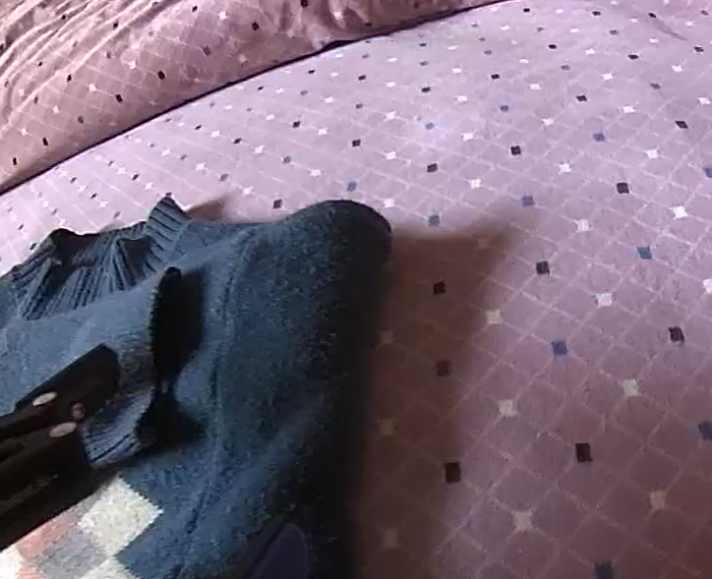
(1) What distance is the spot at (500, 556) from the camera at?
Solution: approx. 203 millimetres
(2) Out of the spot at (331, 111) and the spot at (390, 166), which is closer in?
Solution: the spot at (390, 166)
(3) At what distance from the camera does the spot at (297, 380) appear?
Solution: approx. 247 millimetres
